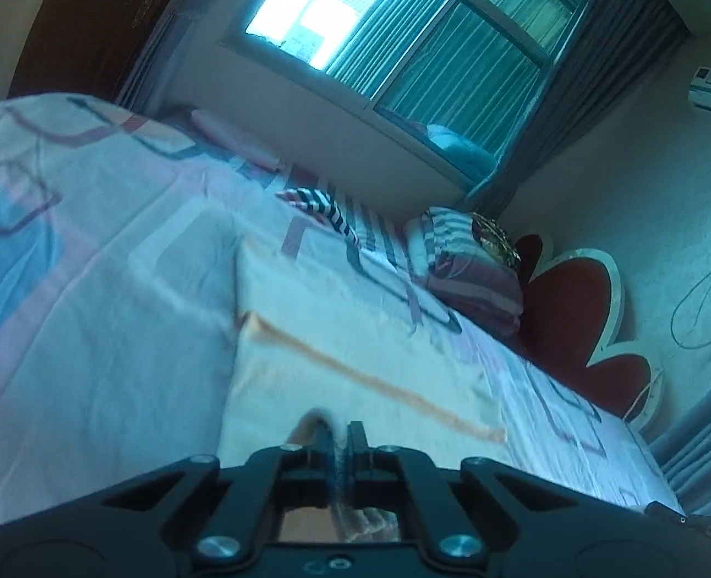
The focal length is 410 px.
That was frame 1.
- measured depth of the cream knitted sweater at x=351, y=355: 43.2 centimeters.
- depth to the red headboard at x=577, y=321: 161.5 centimeters.
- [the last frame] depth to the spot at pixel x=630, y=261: 159.1 centimeters.
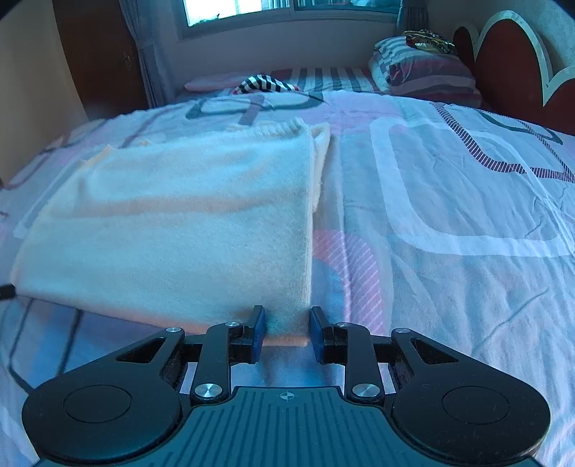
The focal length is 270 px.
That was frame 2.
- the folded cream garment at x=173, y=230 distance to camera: 21.4 centimeters.
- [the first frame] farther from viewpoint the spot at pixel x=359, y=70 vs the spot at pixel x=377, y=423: The spot at pixel x=359, y=70.
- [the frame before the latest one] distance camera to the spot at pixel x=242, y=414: 27.3 centimeters.
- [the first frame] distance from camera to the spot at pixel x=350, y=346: 44.7 centimeters.
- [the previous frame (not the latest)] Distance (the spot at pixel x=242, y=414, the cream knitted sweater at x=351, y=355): 17.7 centimeters.
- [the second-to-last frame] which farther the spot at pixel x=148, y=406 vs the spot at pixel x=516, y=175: The spot at pixel x=516, y=175.
